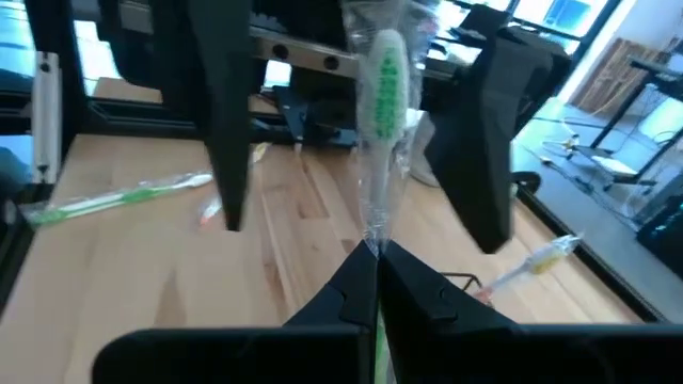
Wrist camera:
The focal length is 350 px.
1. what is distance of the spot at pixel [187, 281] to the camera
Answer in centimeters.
34
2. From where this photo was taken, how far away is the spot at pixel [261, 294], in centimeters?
35
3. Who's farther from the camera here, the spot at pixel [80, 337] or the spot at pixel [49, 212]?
spot at pixel [49, 212]
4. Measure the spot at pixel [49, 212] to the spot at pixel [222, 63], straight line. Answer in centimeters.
37
